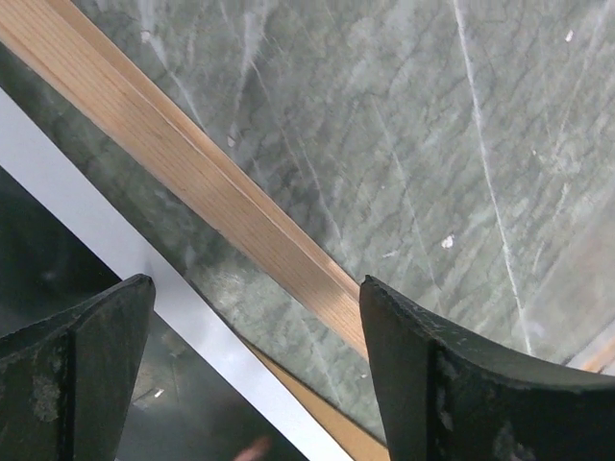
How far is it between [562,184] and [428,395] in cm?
16.7

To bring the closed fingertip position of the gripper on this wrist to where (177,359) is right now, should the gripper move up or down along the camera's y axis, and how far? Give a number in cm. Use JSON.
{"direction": "down", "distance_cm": 3.5}

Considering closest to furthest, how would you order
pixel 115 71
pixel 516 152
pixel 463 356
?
pixel 463 356 → pixel 115 71 → pixel 516 152

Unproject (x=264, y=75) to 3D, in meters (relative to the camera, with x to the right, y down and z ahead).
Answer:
(-0.015, -0.054, 0.144)

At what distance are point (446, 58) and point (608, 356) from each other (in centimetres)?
22.1

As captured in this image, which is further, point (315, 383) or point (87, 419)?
point (315, 383)

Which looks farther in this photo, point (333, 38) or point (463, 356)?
point (333, 38)

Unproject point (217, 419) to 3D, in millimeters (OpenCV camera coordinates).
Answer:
(-41, 85, 182)

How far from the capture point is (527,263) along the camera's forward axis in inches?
8.58

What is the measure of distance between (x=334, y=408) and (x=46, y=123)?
6.92 inches

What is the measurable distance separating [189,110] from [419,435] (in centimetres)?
11.6

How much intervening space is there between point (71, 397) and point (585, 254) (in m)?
0.25

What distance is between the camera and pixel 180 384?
0.562ft

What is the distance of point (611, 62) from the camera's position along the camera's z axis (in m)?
0.20

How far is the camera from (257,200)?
143 millimetres

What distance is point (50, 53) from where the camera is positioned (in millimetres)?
103

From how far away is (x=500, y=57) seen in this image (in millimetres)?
174

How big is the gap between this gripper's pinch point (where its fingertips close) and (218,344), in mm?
41

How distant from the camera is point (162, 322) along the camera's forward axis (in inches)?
6.27

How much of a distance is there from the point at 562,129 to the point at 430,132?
6.9cm

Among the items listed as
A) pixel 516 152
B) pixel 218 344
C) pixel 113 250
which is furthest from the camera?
pixel 516 152

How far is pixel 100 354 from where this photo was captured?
98 mm

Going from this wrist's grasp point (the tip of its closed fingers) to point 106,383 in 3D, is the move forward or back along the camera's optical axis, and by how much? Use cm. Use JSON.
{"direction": "back", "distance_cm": 4.6}

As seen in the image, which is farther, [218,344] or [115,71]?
[218,344]

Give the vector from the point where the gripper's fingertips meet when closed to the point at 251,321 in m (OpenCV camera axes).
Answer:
(-0.004, 0.020, 0.025)

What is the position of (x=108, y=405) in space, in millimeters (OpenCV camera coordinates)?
(-52, 46, 103)

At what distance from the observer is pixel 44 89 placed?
0.12 m
